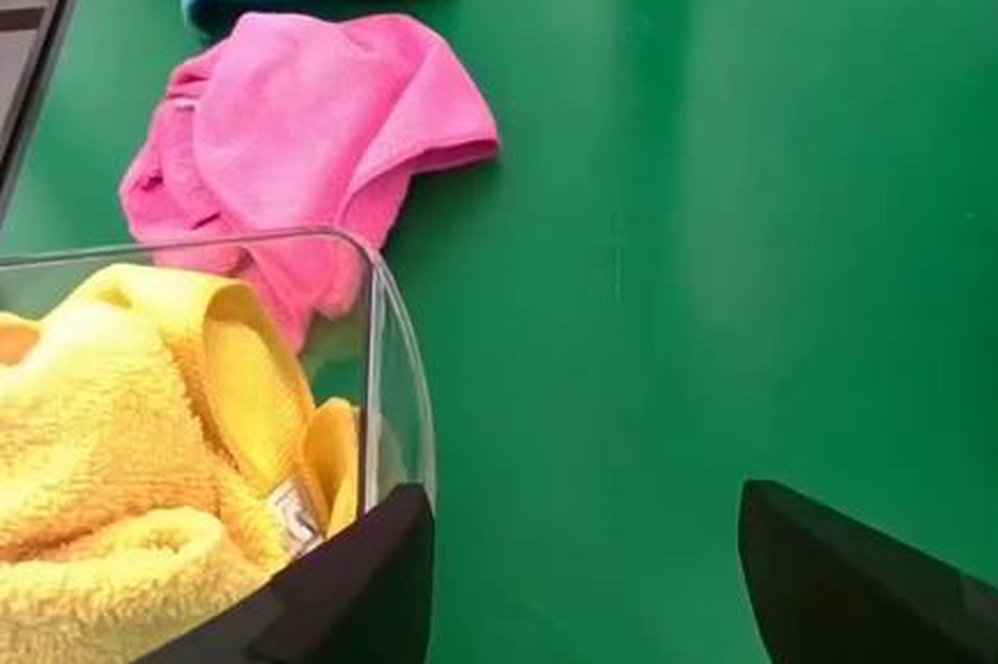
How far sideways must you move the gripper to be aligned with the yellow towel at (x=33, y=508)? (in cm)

left 10.9 centimeters

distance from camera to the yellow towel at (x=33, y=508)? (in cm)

15.3 centimeters

